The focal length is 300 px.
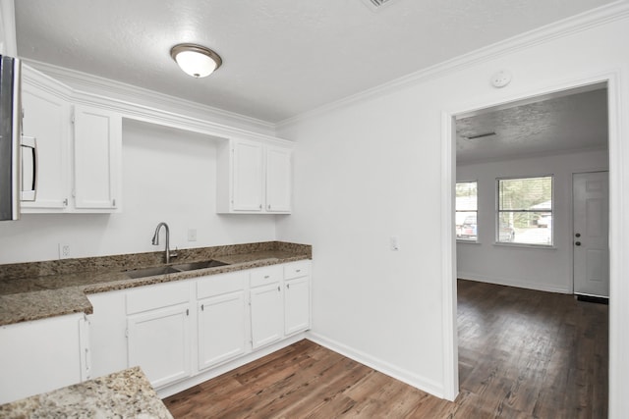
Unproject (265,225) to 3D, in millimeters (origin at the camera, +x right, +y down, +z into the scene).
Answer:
(-609, 197, 3775)

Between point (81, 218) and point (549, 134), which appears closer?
point (81, 218)

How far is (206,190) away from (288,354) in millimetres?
1889

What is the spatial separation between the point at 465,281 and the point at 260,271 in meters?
5.12

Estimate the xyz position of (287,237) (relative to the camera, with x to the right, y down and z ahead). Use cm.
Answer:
(-33, 35, 371)

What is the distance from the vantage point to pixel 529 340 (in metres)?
3.38

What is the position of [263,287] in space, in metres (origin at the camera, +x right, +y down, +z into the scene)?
(-0.49, 0.75, 2.92)

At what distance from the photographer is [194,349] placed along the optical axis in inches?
95.8

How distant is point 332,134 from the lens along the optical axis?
3191mm

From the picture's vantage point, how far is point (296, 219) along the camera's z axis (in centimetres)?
359

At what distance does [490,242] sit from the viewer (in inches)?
244

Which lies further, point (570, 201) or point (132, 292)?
point (570, 201)

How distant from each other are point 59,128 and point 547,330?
5291 mm

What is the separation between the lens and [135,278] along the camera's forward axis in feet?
7.73

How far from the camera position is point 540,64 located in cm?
194

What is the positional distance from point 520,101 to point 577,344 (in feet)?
9.61

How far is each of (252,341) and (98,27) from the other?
2.64 metres

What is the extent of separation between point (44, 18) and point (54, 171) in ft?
3.02

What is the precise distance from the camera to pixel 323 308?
10.8ft

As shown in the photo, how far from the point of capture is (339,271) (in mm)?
3117

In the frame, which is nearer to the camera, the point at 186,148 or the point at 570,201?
the point at 186,148

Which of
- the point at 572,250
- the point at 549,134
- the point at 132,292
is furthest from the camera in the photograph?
the point at 572,250

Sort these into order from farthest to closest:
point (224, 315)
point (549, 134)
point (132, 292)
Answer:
point (549, 134) → point (224, 315) → point (132, 292)
